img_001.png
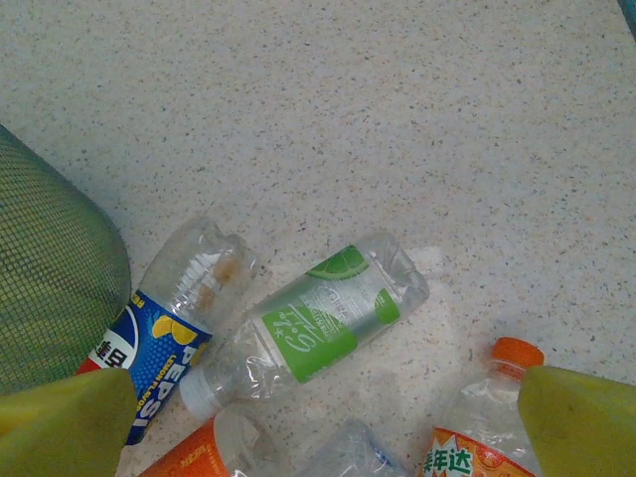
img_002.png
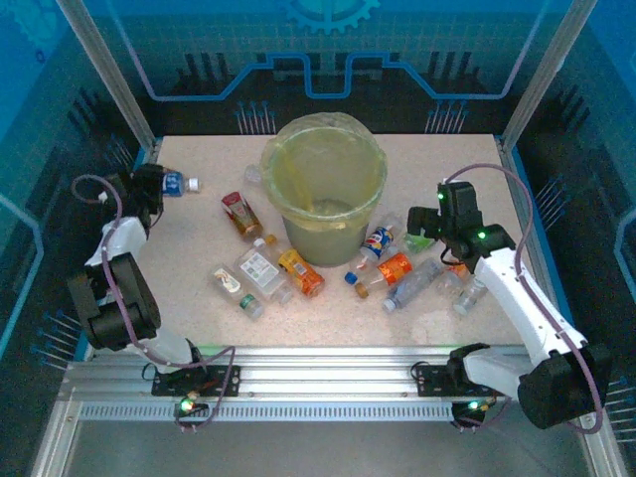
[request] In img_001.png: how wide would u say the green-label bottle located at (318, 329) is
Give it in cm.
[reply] 5.4 centimeters
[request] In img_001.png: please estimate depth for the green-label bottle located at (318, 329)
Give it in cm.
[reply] 22.4 centimeters
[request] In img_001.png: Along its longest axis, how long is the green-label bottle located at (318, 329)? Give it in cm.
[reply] 16.1 centimeters
